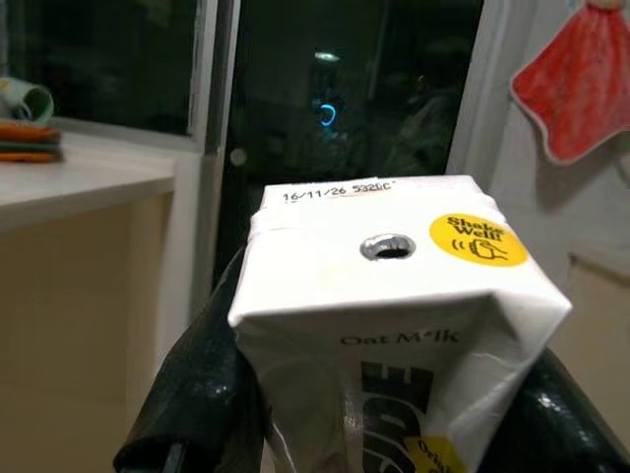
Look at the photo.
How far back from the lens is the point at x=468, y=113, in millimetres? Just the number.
968
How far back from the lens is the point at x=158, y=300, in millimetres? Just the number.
975
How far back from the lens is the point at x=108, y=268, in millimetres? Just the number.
834
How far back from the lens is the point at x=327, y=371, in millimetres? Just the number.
60
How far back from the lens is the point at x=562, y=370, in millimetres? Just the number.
60
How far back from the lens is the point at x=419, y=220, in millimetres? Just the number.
66
